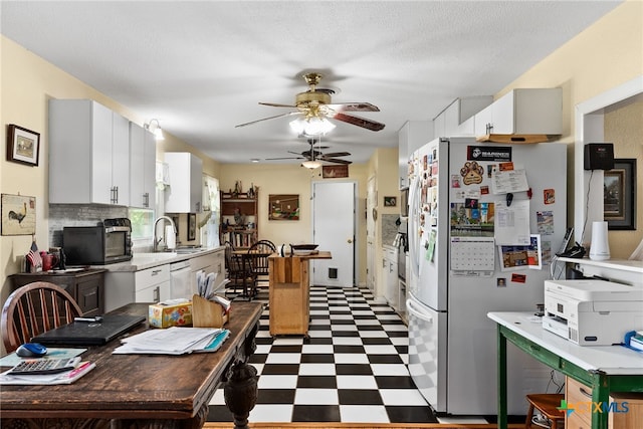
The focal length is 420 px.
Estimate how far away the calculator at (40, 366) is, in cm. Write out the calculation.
Endpoints: (12, 367), (78, 365)
Physical size ≈ 18.6 cm
Size in the image = √((78 - 12)² + (367 - 365)²) = 66 px
Depth = focal length × physical size / size in the image = 420 × 18.6 / 66 = 118.4 cm
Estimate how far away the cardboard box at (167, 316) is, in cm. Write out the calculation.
Endpoints: (147, 317), (191, 313)
Physical size ≈ 17.7 cm
Size in the image = √((191 - 147)² + (317 - 313)²) = 44 px
Depth = focal length × physical size / size in the image = 420 × 17.7 / 44 = 169.0 cm
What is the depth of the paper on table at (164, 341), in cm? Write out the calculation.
Endpoints: (121, 340), (224, 340)
Physical size ≈ 35.3 cm
Size in the image = 224 - 121 = 103 px
Depth = focal length × physical size / size in the image = 420 × 35.3 / 103 = 143.9 cm
